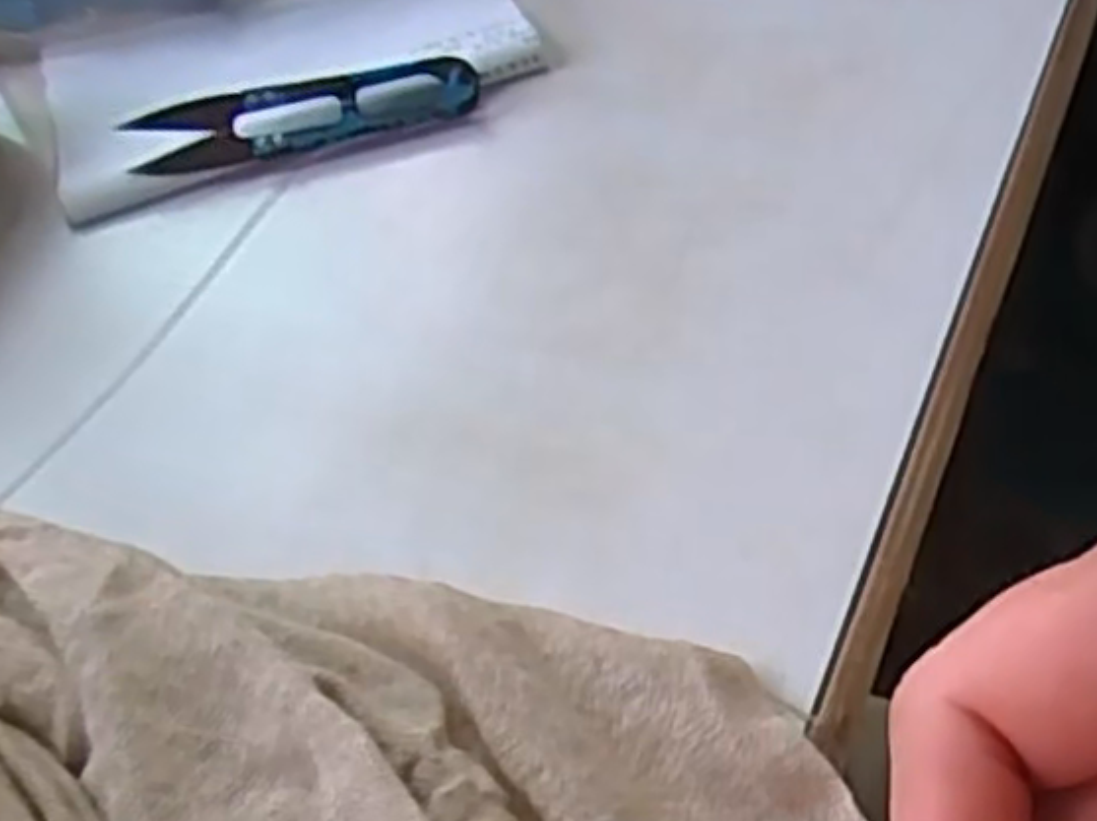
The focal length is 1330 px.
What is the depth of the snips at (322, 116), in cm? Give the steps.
Edges: (121, 130), (471, 64)
Physical size ≈ 10.8 cm
Size in pixels = √((471 − 121)² + (130 − 64)²) = 356 px
Distance = focal length × physical size / size in pixels = 1330 × 10.8 / 356 = 40.3 cm
